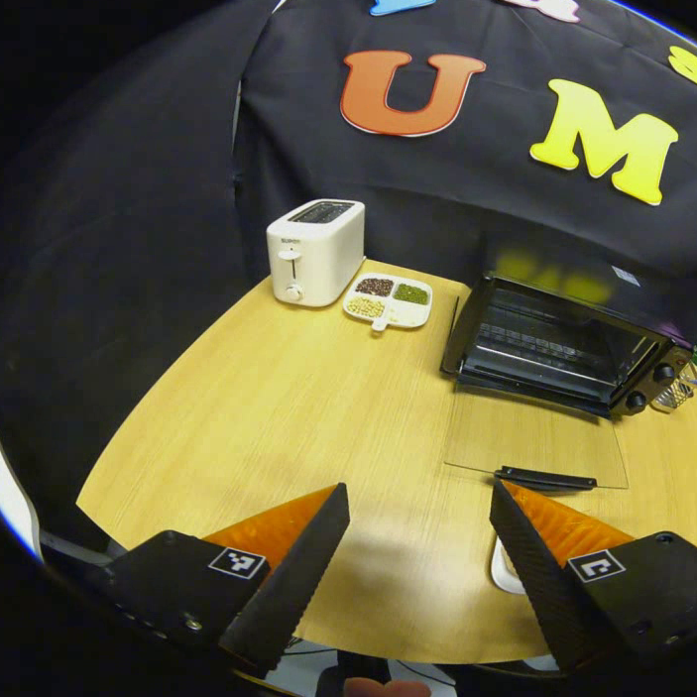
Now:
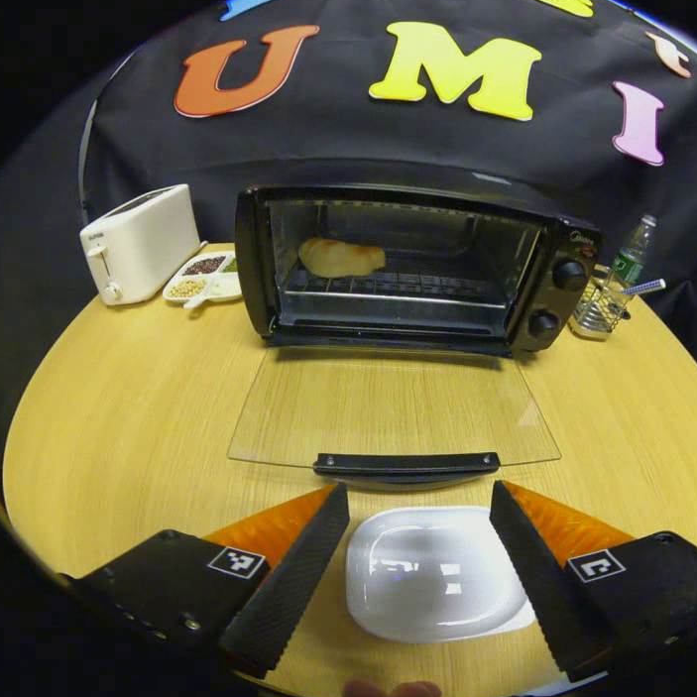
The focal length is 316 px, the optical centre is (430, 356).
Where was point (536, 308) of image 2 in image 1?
[635, 390]
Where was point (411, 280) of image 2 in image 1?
[553, 347]
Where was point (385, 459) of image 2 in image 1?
[538, 474]
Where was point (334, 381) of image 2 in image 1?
[495, 414]
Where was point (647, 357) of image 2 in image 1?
[695, 430]
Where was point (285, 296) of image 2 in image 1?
[474, 348]
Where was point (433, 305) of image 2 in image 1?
[569, 375]
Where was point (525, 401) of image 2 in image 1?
[610, 447]
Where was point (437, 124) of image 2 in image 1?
[582, 195]
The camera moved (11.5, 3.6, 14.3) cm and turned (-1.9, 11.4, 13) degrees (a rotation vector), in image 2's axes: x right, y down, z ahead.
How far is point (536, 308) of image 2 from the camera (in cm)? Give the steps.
In image 1: (635, 390)
Lens distortion: too large to triangulate
Depth by eye ≈ 30.5 cm
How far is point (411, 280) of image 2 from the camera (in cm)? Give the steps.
In image 1: (553, 347)
Lens distortion: too large to triangulate
Depth by eye ≈ 36.0 cm
